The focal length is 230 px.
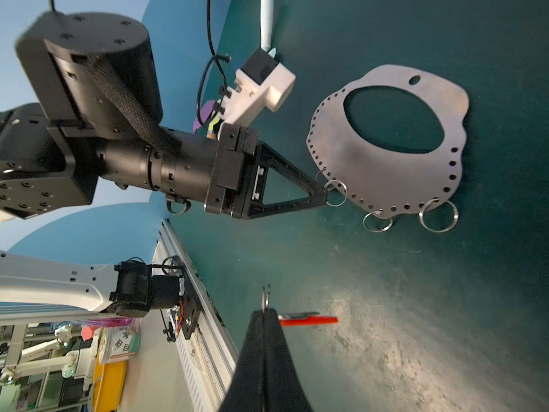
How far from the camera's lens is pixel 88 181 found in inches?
7.17

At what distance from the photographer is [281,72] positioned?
19.9 cm

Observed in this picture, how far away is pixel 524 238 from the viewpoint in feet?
0.482

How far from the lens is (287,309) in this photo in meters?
0.279

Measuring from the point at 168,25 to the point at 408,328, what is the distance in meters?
0.802

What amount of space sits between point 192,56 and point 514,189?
2.479ft

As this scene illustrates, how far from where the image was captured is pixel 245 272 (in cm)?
35.3

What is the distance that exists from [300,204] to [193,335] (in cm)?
36.5

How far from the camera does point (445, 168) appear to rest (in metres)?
0.180

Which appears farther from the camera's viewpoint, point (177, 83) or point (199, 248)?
point (177, 83)

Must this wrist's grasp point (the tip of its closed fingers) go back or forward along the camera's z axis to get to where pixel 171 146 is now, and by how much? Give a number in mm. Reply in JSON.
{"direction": "forward", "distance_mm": 73}

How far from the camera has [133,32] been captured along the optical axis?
0.133 metres

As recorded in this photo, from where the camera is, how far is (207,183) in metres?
0.182

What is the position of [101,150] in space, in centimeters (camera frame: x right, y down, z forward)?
(-14.2, -4.3, 17.8)

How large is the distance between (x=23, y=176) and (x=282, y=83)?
21.2cm

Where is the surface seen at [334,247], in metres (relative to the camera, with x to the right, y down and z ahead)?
(0.060, 0.038, 0.242)

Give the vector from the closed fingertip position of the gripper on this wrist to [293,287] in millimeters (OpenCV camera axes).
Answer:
(28, 44, 178)

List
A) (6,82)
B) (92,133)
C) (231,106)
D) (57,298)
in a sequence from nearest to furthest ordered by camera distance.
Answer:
1. (92,133)
2. (231,106)
3. (57,298)
4. (6,82)

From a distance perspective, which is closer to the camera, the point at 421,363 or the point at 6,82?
the point at 421,363

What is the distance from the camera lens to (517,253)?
0.148m

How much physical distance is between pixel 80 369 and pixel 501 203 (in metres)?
1.547

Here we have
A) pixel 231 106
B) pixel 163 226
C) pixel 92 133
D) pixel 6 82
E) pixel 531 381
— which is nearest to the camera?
pixel 531 381

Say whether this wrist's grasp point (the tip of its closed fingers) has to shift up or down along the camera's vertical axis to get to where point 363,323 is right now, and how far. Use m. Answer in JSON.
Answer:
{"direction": "down", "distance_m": 0.050}

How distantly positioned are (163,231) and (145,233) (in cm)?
6.2

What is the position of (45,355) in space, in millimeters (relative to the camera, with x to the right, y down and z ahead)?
(-1027, 621, 1020)

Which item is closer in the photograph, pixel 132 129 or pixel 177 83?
pixel 132 129

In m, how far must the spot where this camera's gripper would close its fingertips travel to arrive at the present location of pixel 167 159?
0.138
